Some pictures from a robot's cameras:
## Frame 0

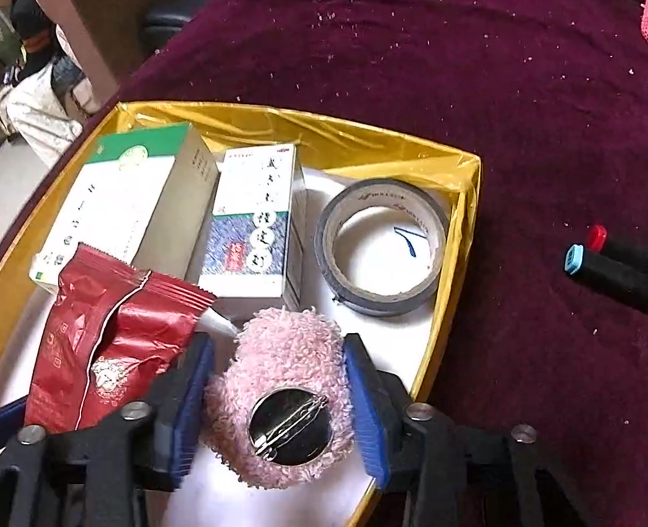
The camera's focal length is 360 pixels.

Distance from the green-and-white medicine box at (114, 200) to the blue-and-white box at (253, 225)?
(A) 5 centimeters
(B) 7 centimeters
(B)
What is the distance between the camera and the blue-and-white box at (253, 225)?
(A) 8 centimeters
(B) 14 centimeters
(B)
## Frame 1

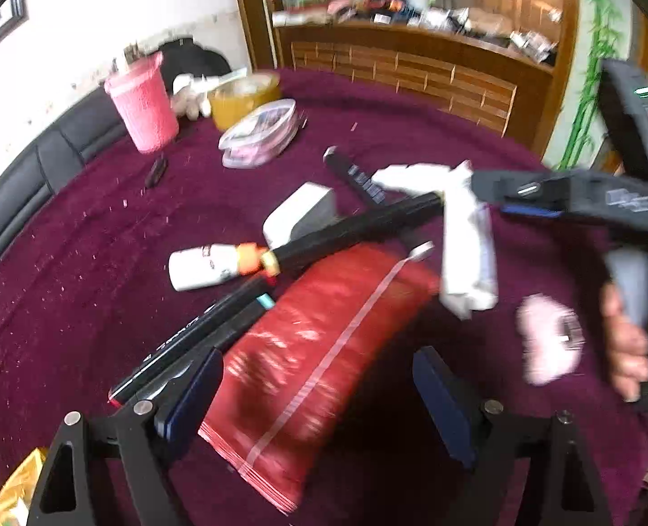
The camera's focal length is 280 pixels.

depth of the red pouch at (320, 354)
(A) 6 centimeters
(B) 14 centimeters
(B)
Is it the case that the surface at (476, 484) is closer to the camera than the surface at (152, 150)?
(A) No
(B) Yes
(B)
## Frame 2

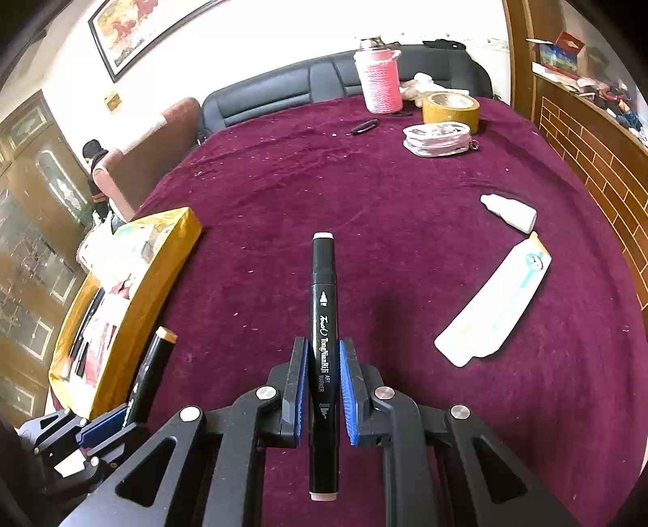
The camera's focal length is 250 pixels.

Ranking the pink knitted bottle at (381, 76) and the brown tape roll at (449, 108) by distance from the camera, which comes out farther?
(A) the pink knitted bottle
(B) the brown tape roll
(A)
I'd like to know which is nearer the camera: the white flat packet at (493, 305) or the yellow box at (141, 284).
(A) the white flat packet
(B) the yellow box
(A)
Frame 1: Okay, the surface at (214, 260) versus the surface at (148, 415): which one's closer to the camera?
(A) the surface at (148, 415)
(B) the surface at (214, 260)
(A)
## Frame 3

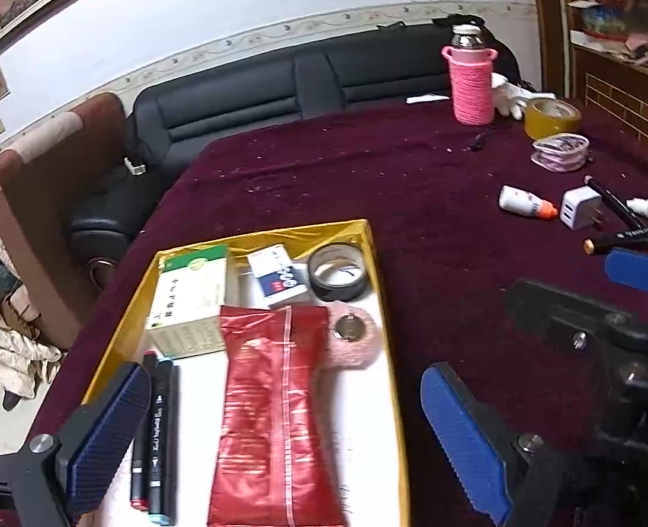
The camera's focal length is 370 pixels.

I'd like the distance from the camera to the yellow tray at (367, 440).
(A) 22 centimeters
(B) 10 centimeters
(A)
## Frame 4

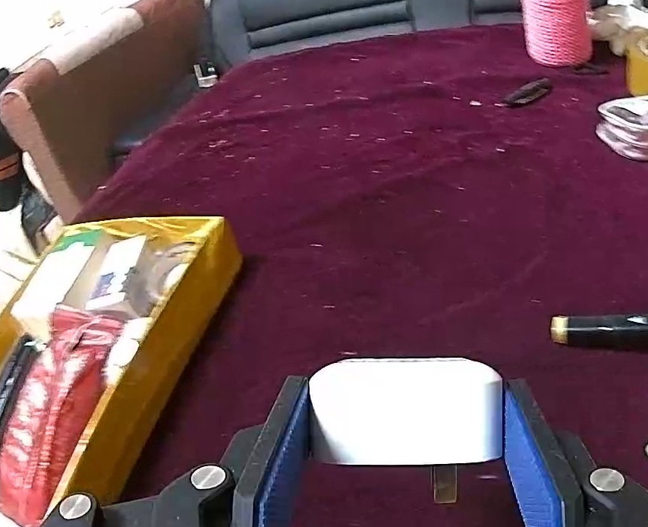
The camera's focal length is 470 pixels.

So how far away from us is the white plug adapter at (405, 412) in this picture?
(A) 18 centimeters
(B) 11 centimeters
(B)
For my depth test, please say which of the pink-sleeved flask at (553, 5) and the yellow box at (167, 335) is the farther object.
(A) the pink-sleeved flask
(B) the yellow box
(A)
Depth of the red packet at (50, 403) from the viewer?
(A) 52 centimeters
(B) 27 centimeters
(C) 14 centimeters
(B)
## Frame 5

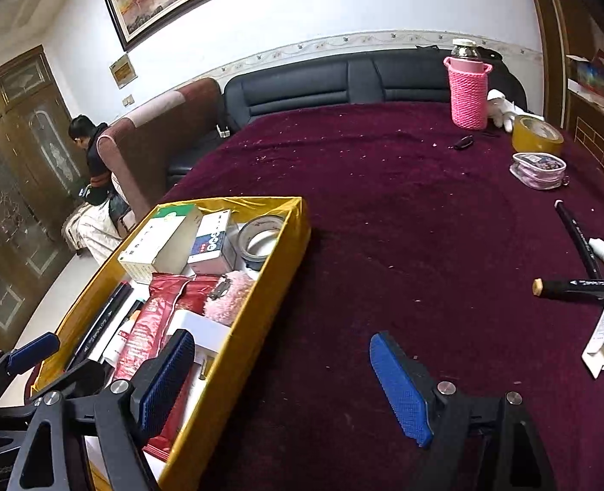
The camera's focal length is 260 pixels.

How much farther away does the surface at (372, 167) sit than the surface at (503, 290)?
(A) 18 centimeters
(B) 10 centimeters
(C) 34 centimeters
(A)
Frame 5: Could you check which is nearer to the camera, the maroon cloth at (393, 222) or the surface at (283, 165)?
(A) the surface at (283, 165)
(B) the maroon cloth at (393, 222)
(B)
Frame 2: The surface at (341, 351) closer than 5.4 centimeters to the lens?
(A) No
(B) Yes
(A)
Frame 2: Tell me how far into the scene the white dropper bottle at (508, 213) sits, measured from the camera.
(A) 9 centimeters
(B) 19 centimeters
(B)
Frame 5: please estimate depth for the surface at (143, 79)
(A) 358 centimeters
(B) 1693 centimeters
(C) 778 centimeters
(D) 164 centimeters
(D)
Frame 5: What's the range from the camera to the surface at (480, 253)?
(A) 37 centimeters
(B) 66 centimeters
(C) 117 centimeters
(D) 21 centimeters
(D)
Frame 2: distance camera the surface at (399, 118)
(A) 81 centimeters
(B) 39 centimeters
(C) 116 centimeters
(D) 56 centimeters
(B)
